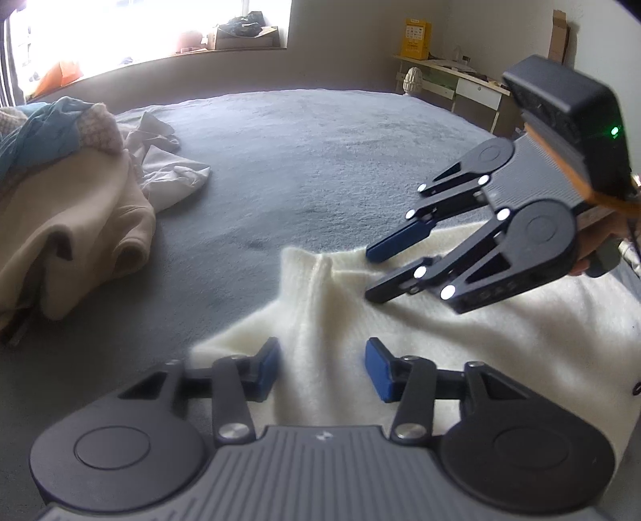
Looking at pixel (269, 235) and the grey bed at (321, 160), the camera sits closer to pixel (269, 235).
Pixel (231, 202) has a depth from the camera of 32.4 centimeters.
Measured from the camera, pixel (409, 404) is 7.3 centimeters away.
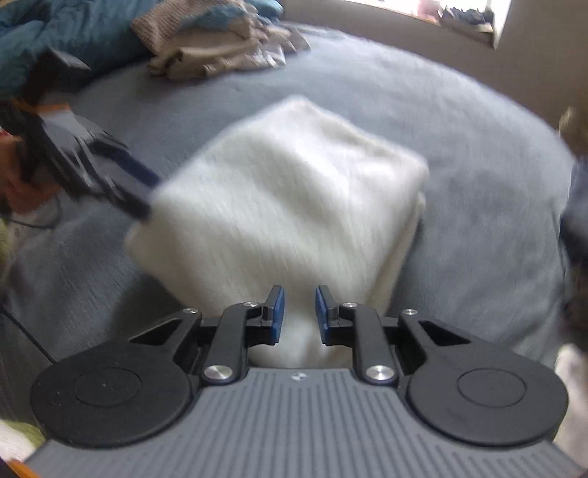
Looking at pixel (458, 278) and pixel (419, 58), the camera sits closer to pixel (458, 278).
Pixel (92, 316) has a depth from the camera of 20.2 centimeters.
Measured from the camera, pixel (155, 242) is 17.7 centimeters away.
